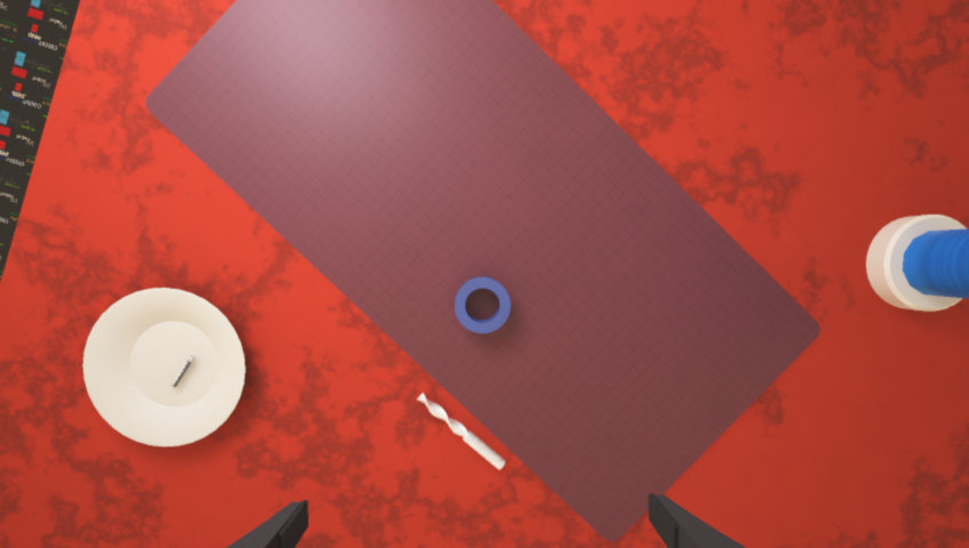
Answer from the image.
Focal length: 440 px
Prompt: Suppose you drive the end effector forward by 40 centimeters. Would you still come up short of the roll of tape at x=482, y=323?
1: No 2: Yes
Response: 1: No

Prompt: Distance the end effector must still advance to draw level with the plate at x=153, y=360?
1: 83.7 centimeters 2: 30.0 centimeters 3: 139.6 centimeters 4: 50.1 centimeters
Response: 2: 30.0 centimeters

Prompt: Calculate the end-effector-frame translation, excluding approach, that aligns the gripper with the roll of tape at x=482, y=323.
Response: 0.5 centimeters right and 1.5 centimeters up

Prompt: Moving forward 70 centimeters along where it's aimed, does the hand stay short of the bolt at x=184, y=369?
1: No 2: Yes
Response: 1: No

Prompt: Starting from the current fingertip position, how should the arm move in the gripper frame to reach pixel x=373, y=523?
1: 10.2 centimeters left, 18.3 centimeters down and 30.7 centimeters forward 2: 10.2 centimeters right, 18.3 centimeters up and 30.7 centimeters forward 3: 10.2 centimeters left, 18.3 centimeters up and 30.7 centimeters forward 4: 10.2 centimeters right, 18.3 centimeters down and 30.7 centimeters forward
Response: 1: 10.2 centimeters left, 18.3 centimeters down and 30.7 centimeters forward

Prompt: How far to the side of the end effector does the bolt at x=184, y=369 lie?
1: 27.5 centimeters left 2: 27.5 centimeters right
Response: 1: 27.5 centimeters left

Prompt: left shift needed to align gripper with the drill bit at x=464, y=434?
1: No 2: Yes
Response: 2: Yes

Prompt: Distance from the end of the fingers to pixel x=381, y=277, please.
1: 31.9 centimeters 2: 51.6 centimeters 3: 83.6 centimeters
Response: 1: 31.9 centimeters

